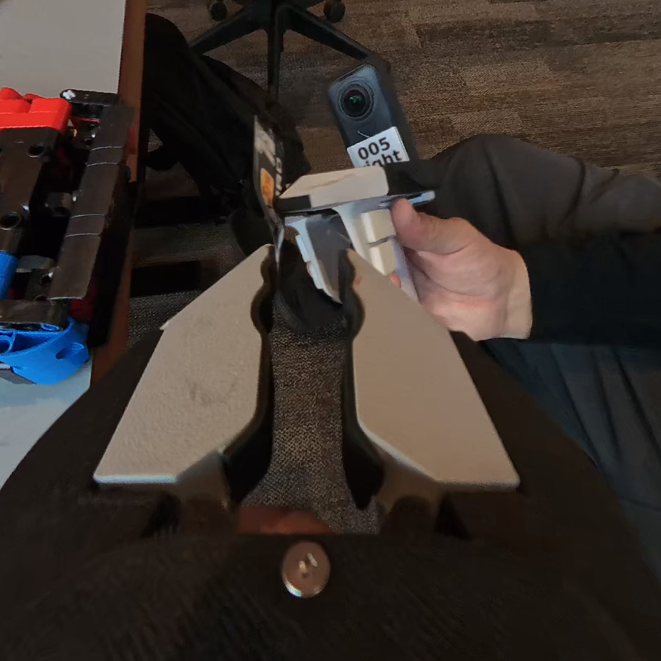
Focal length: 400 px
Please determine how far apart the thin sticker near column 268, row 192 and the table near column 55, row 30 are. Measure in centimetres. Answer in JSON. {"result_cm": 22.1}
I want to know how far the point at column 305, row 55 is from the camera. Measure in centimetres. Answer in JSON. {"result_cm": 118.5}
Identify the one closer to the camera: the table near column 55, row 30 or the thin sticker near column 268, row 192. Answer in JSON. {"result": "thin sticker"}
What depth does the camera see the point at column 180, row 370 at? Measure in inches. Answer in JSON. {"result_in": 3.3}
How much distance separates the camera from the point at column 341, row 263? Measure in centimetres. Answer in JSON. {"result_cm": 12.2}
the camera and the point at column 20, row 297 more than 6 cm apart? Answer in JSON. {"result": true}
